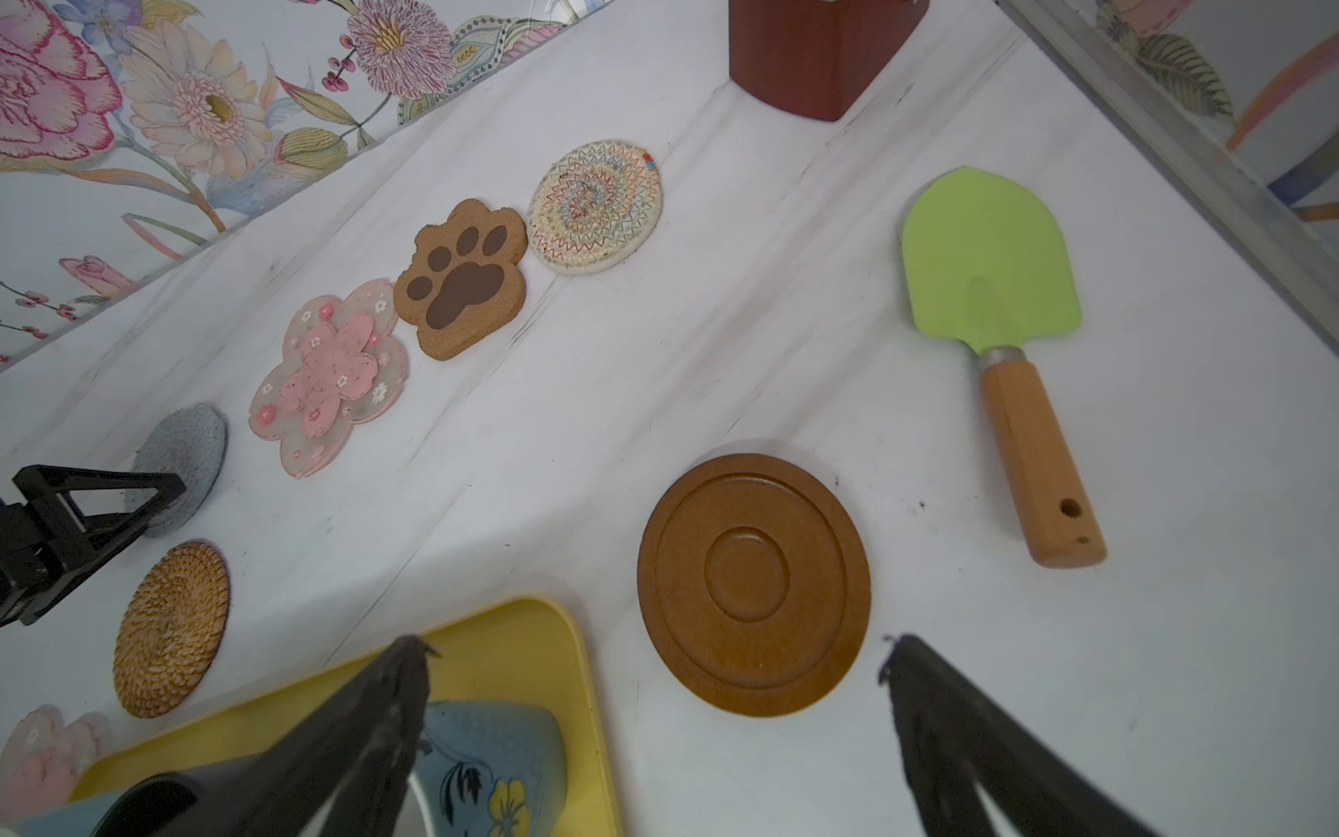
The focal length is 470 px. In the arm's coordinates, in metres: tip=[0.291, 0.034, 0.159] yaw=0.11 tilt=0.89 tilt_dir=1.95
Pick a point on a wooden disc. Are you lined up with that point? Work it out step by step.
Wooden disc: pixel (752, 580)
Spot straight below the gripper: (742, 622)
Error right in the picture: about 0.006 m
Error up in the picture: about 0.017 m
Picture right, in the arm's axes = (cos(yaw), sin(yaw)) = (cos(0.11), sin(0.11)) = (0.994, 0.110)
Picture up, in the arm's axes = (-sin(yaw), cos(yaw)) = (-0.110, 0.994)
Move = error right * picture right + error up * picture up = 0.006 * (0.994, 0.110) + 0.017 * (-0.110, 0.994) = (0.004, 0.018) m
New position = tip + move = (0.291, 0.034) + (0.004, 0.018) = (0.295, 0.052) m
Distance to move = sqrt(0.004^2 + 0.018^2) = 0.018 m
Lined up (within 0.02 m)? 0.018 < 0.02, so yes
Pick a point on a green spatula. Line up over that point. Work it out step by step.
Green spatula: pixel (992, 252)
Spot straight below the gripper: (742, 622)
Error right in the picture: about 0.140 m
Error up in the picture: about 0.163 m
Picture right, in the arm's axes = (cos(yaw), sin(yaw)) = (cos(0.11), sin(0.11)) = (0.994, 0.110)
Picture up, in the arm's axes = (-sin(yaw), cos(yaw)) = (-0.110, 0.994)
Move = error right * picture right + error up * picture up = 0.140 * (0.994, 0.110) + 0.163 * (-0.110, 0.994) = (0.121, 0.177) m
New position = tip + move = (0.291, 0.034) + (0.121, 0.177) = (0.412, 0.211) m
Distance to move = sqrt(0.121^2 + 0.177^2) = 0.214 m
Lined up already (within 0.02 m)? 0.214 >= 0.02, so no
